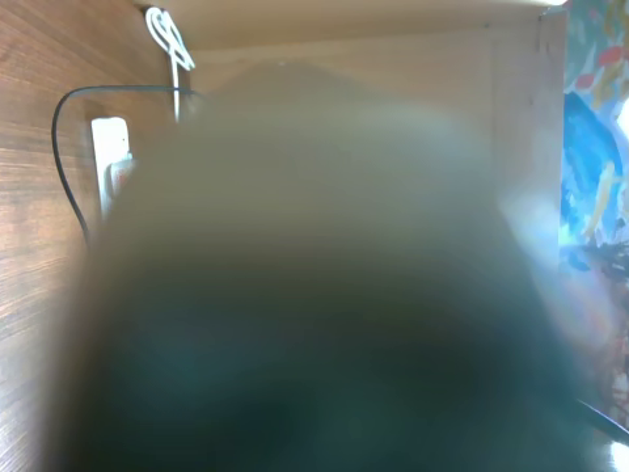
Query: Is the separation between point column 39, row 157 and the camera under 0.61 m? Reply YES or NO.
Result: YES
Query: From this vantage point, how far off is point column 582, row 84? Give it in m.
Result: ~2.289 m
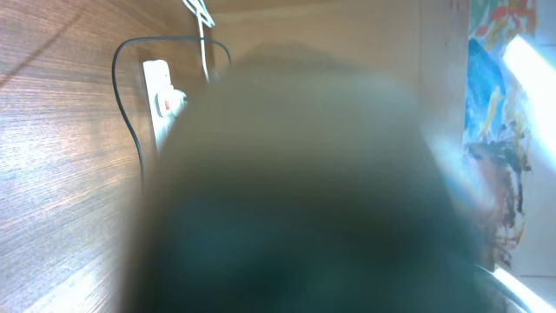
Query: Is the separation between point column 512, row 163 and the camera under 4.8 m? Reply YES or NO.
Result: YES
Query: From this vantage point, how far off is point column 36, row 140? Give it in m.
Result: ~0.301 m
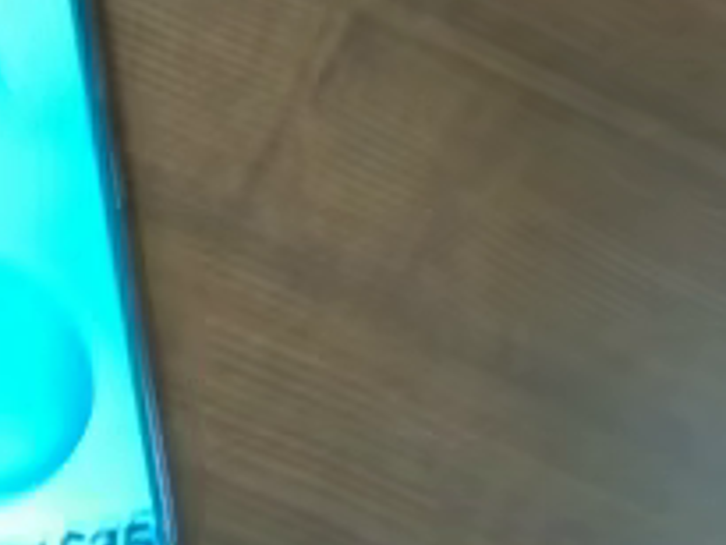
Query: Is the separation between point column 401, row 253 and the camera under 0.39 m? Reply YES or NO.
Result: YES
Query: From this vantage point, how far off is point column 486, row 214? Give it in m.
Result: ~0.229 m
